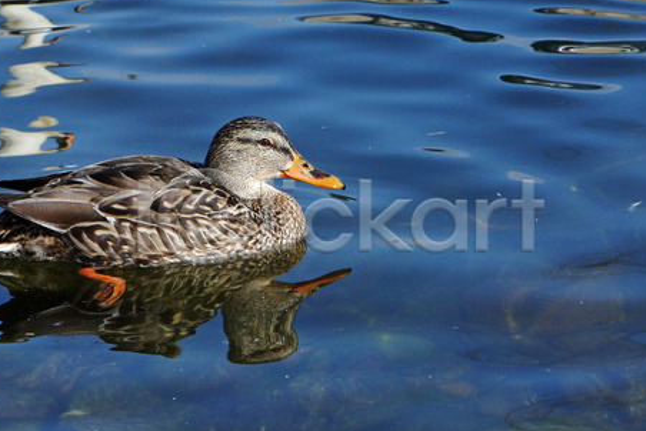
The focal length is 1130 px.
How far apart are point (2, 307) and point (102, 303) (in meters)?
0.59

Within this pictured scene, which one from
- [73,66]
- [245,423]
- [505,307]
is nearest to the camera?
[245,423]

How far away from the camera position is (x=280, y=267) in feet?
24.8

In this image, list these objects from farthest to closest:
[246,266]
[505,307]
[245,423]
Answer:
[246,266] > [505,307] > [245,423]

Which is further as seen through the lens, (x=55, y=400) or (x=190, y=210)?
(x=190, y=210)

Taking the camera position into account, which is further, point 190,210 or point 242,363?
point 190,210

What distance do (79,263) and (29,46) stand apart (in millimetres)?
3762

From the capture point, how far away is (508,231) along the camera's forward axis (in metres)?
7.44

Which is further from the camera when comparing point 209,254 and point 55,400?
point 209,254

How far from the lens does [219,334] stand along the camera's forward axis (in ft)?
21.2

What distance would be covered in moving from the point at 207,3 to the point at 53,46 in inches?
79.3

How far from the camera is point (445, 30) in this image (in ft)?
36.1

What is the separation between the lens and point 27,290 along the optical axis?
708 centimetres

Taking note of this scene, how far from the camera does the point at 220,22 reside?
1142 cm

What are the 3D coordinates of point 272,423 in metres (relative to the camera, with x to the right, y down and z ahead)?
(-0.24, 1.00, 5.41)

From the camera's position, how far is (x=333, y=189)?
8.31 metres

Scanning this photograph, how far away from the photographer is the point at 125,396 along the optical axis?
18.6 feet

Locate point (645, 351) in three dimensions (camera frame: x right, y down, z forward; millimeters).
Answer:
(1707, 723, 5944)

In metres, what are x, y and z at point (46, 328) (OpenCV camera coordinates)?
(-1.58, 0.65, 6.46)

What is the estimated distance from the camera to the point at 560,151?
335 inches

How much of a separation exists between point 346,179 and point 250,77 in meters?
2.15

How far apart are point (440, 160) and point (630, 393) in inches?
125

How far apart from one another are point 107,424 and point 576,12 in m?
7.70
